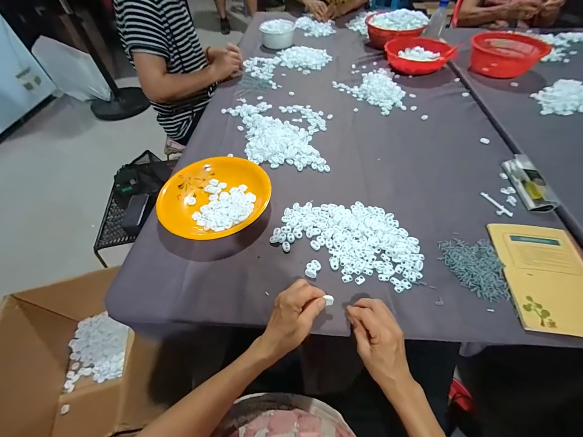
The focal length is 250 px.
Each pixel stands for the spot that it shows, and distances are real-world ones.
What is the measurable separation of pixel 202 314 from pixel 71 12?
219.0cm

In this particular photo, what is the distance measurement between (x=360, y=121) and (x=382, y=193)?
12.88 inches

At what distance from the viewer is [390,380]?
0.332m

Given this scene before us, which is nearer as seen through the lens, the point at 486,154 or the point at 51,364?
the point at 486,154

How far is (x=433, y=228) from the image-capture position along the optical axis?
1.696 ft

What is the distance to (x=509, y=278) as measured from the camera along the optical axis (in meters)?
0.442

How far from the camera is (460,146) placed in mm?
694

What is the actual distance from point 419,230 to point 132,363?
71.8 centimetres

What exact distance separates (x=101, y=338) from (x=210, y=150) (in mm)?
784

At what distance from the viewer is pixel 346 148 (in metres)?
0.681

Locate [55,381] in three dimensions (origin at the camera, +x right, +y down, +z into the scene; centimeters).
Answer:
(-88.0, 60.7, 91.5)

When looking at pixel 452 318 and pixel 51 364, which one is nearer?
pixel 452 318

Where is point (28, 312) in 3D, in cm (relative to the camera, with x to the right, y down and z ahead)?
(-83.2, 29.8, 77.5)

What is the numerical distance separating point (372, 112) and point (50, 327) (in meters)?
1.327

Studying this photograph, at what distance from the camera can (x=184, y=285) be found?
46.3 cm

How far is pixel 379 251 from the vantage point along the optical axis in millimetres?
480

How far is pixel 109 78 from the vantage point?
6.340ft

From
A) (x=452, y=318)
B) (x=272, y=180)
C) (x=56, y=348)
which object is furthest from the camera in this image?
(x=56, y=348)

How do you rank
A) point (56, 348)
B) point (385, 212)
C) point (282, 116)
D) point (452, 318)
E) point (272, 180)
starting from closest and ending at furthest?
1. point (452, 318)
2. point (385, 212)
3. point (272, 180)
4. point (282, 116)
5. point (56, 348)

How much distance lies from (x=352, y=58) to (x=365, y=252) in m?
1.006

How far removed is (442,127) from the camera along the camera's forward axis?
75.2 centimetres

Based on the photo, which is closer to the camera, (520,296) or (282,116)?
(520,296)

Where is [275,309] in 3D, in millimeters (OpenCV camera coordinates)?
(-25, 141, 380)
